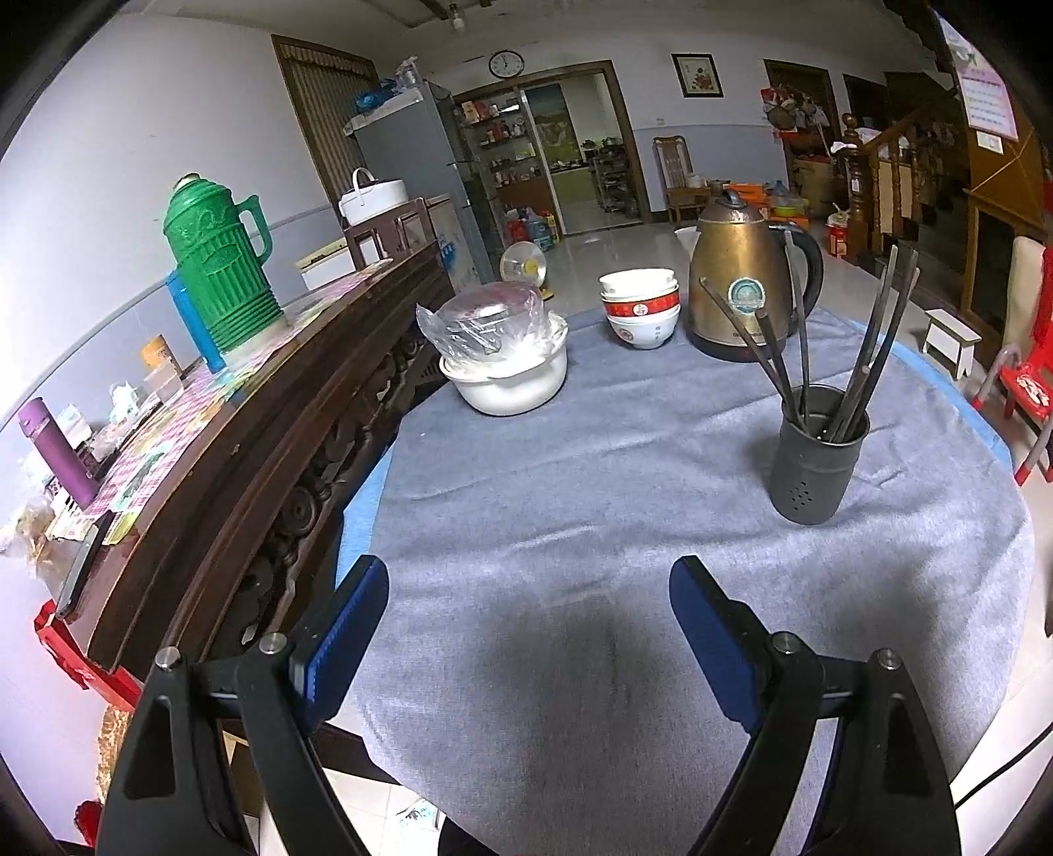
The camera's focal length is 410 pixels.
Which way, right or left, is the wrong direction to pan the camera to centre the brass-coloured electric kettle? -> Left.
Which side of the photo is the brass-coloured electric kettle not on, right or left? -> Left.
